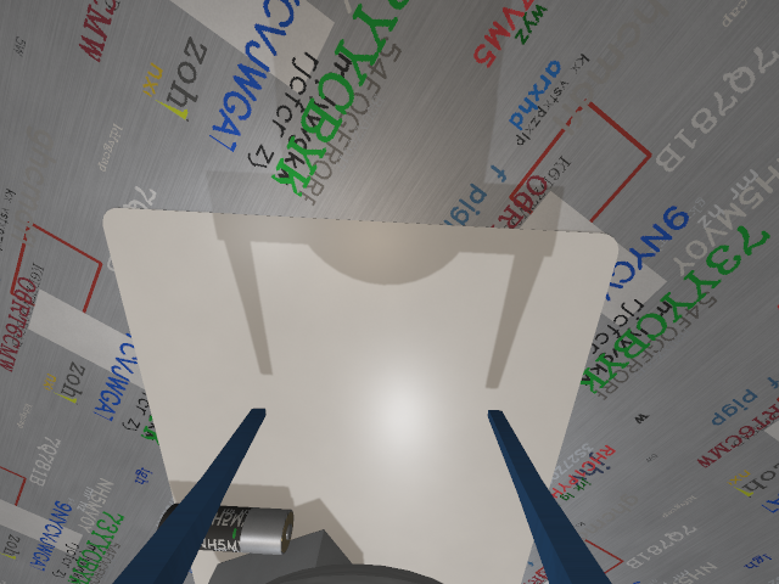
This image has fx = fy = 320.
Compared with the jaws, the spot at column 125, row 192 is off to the left.
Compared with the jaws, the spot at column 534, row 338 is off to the right.
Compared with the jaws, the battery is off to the left.
